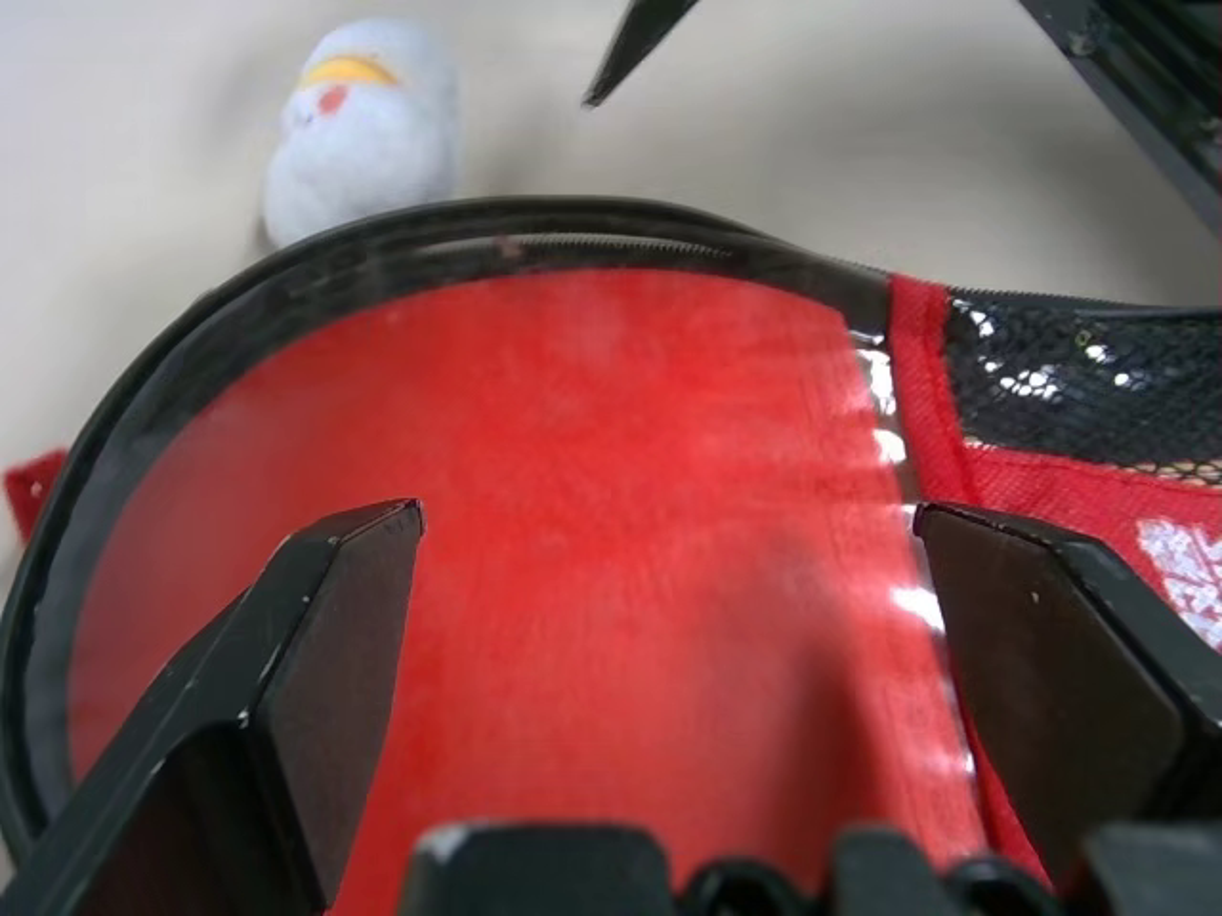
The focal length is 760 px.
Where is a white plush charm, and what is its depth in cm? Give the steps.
Pixel: (367, 147)
Opposite edges: (283, 132), (457, 132)
Size in pixels = 457 − 283 = 174 px
Actual size ≈ 4.2 cm
Depth = focal length × actual size ÷ size in pixels = 760 × 4.2 ÷ 174 = 18.3 cm
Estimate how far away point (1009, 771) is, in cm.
7.9
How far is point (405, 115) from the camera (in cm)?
18.2
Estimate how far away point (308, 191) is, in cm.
18.1
